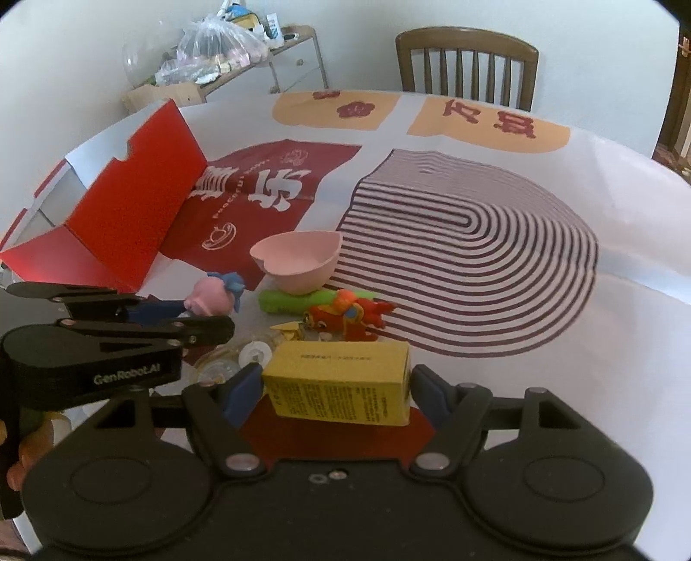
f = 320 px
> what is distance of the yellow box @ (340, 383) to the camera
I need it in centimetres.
12.3 centimetres.
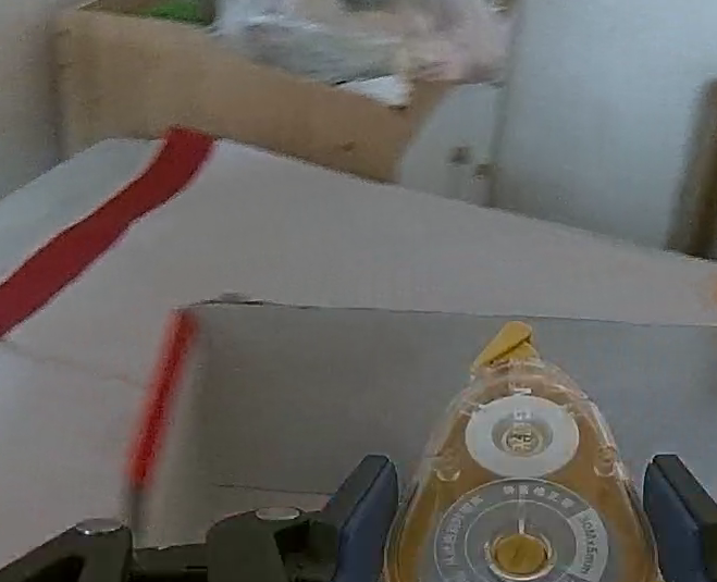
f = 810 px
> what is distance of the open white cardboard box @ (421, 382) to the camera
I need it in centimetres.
34.1 centimetres.
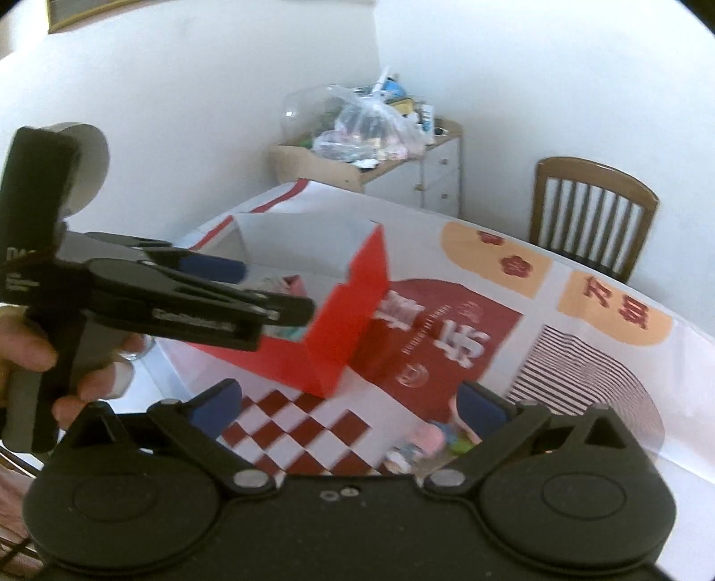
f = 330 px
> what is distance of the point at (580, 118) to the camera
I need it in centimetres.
73.8 centimetres.
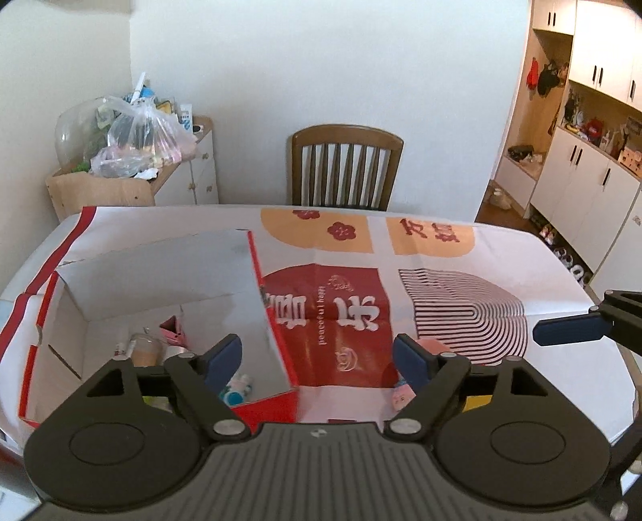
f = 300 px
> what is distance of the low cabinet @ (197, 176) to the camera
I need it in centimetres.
91.6 centimetres.
